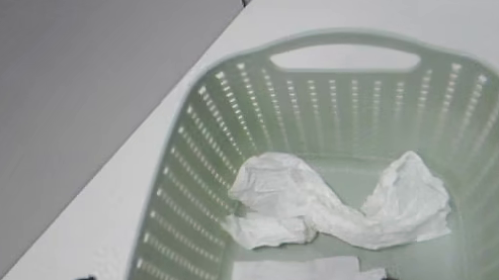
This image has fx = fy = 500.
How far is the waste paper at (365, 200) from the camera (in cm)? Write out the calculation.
True size ≈ 11.7 cm
Opposite edges: (240, 202), (449, 200)
Apparent size = √((449 - 240)² + (202 - 200)²) = 209 px
Distance = focal length × true size / apparent size = 500 × 11.7 / 209 = 28.0 cm
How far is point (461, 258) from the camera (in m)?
0.262
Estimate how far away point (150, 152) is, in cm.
35.1
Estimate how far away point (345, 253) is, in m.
0.277
